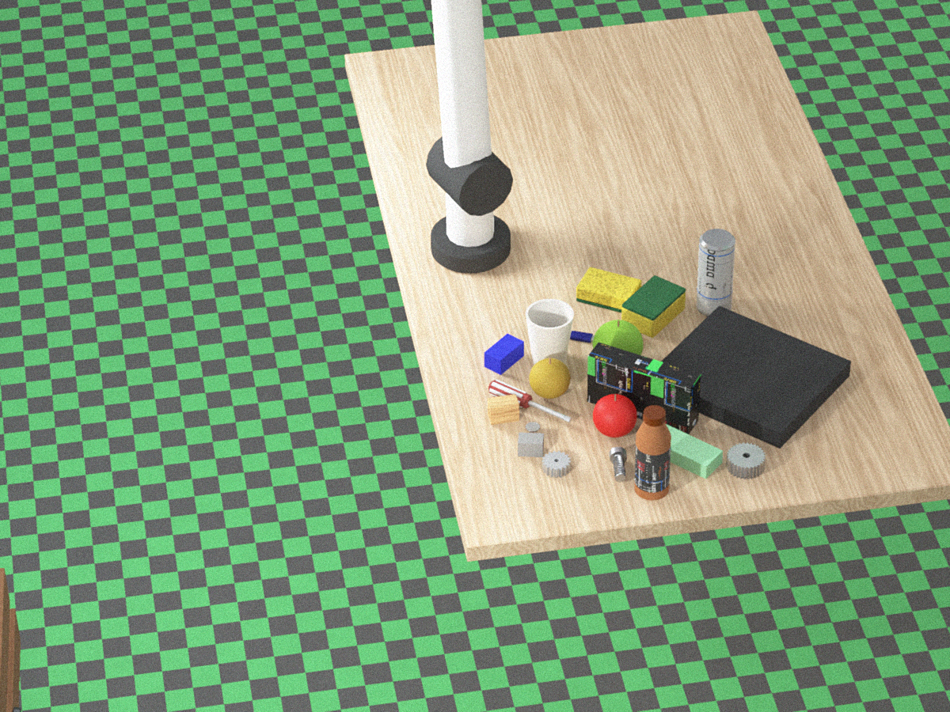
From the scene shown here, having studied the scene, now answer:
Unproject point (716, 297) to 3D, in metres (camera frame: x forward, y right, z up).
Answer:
(4.188, 0.361, 0.087)

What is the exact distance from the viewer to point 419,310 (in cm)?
424.2

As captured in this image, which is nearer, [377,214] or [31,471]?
[31,471]

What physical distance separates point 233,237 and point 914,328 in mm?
1421

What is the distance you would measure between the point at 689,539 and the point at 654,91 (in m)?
0.91

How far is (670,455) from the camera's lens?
12.721ft

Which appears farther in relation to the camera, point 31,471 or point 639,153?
point 31,471

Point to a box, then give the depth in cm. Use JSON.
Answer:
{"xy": [644, 384], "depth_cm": 399.6}

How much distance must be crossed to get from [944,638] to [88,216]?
2.08 m

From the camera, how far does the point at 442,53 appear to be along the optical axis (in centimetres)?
408.3

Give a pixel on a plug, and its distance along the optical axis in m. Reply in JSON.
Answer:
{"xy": [582, 336], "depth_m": 4.175}

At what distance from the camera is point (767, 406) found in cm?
401.3

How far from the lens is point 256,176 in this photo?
603.7cm

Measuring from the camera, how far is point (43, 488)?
5.28 m

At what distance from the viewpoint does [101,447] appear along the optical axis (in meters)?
5.36

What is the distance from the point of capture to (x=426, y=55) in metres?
4.78

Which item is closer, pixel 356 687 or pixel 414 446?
pixel 356 687

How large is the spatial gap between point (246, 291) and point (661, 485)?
199.6cm

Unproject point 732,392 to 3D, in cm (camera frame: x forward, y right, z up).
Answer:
(403.7, 37.0, -5.3)
